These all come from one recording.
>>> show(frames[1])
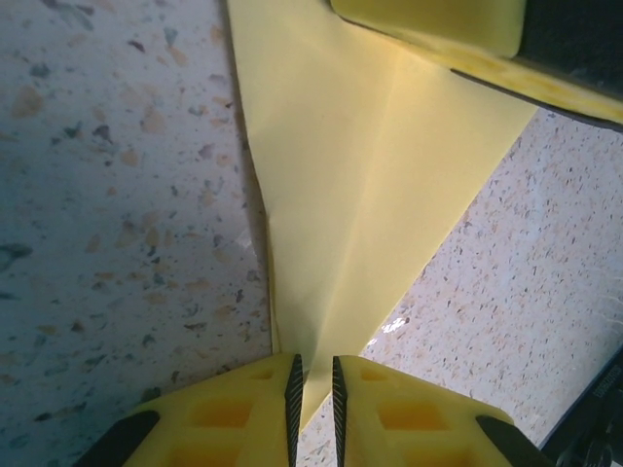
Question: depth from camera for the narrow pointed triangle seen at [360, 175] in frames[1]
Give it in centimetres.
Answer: 9.1 centimeters

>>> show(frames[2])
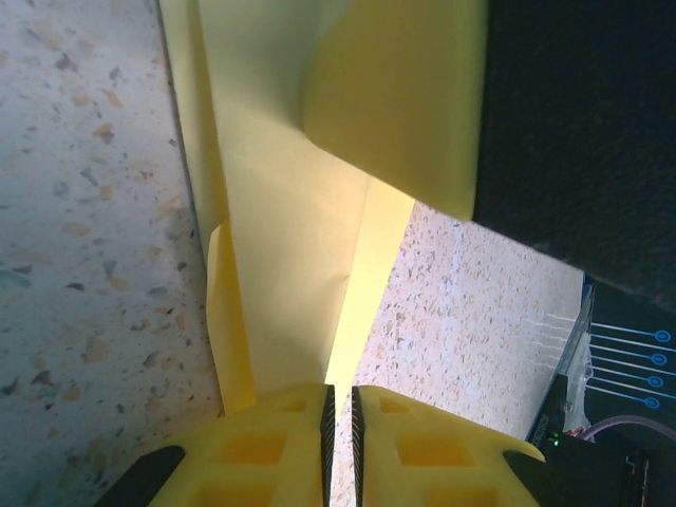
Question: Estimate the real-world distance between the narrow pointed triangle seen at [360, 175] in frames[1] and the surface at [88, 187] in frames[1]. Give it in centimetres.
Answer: 5.7 centimeters

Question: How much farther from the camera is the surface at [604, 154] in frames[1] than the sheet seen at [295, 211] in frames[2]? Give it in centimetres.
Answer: 10.0 centimeters

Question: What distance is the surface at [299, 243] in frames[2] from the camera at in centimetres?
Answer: 8.8 centimeters

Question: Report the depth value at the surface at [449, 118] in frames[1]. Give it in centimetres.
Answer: 10.5 centimeters

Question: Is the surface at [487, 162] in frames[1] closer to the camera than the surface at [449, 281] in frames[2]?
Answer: yes

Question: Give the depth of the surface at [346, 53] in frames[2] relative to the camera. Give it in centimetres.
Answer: 6.2 centimeters

